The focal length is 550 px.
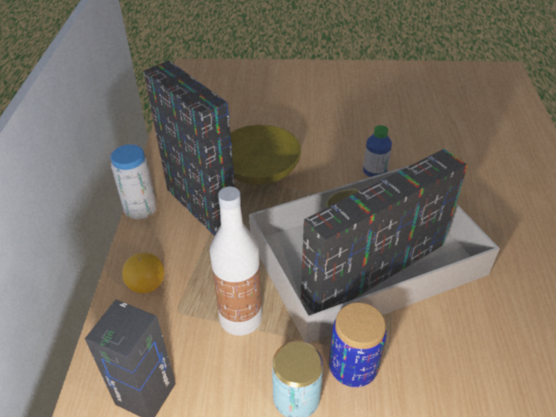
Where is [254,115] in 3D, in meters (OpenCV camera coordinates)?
(-0.062, -0.241, 1.423)

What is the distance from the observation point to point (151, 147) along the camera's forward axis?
133.2 centimetres

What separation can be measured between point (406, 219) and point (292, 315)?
0.258 metres

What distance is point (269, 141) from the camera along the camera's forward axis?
130.2 cm

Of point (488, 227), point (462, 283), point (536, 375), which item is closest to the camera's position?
point (536, 375)

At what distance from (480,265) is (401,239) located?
161 millimetres

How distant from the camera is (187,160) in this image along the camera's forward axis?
3.422 ft

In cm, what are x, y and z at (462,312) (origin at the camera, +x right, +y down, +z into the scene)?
(32.7, 18.5, 98.8)

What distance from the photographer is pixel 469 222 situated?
104.7 centimetres

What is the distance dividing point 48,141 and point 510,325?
0.951 m

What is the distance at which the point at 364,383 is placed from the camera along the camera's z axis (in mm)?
874

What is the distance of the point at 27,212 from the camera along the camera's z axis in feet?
3.403

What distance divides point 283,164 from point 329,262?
1.450 ft

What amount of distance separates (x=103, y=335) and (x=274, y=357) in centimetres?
24.4

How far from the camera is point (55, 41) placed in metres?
1.166

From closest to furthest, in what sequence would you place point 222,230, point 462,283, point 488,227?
1. point 222,230
2. point 462,283
3. point 488,227

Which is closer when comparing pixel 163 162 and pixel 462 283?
pixel 462 283

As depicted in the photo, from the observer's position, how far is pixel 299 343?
81.8cm

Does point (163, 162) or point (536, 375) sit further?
point (163, 162)

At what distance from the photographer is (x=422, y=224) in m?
0.986

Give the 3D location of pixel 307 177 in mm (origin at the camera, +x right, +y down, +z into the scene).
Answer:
(66, -69, 1247)

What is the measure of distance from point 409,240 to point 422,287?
0.085m
